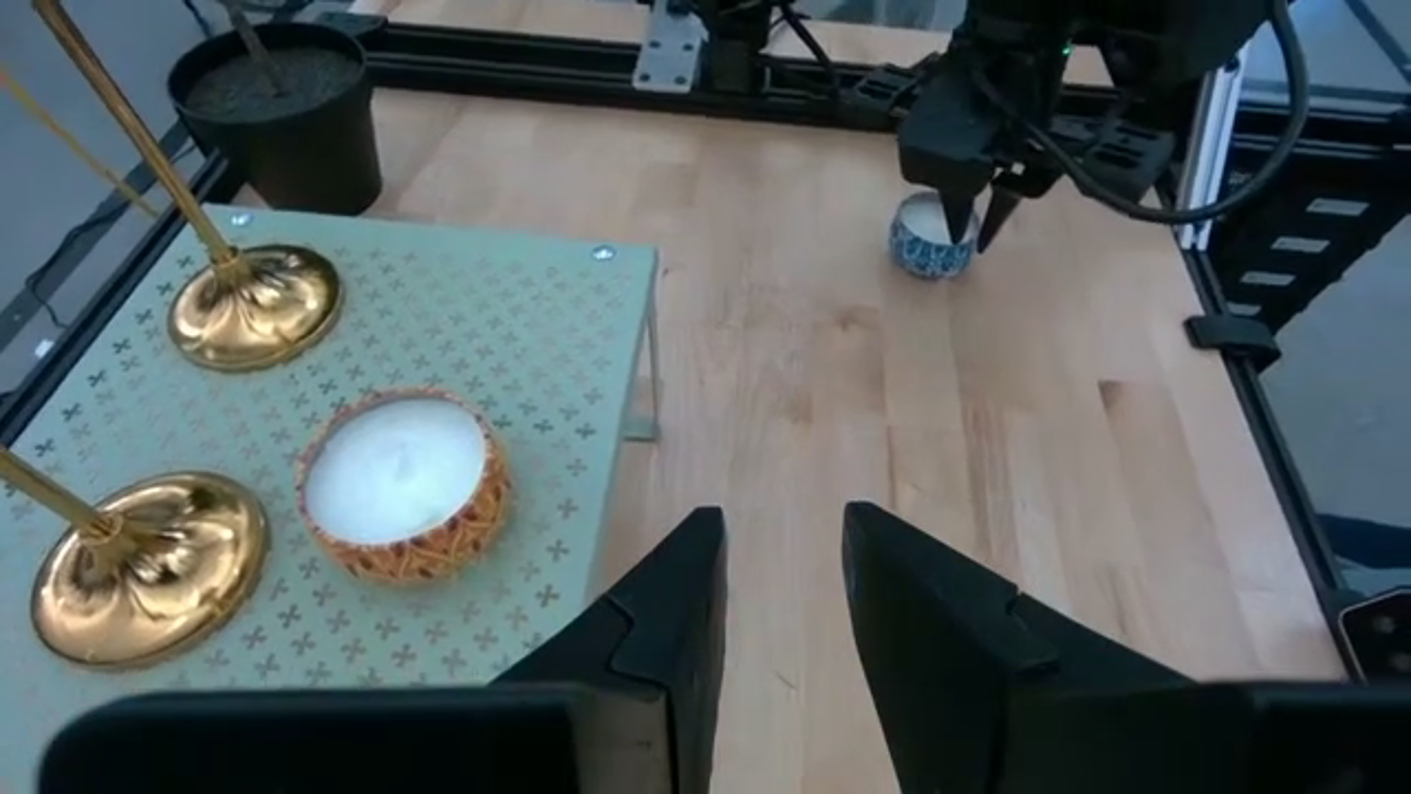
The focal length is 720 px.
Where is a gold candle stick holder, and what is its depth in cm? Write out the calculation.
Pixel: (148, 572)
Endpoints: (116, 667), (136, 483)
Apparent size = √((136 − 116)² + (667 − 483)²) = 185 px
Actual size ≈ 6.0 cm
Distance = focal length × actual size / apparent size = 720 × 6.0 / 185 = 23.4 cm
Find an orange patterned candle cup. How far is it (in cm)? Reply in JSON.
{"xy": [404, 470], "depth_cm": 22.0}
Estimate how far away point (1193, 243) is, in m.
0.542
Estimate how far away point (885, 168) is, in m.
0.576
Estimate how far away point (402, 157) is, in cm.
56.3
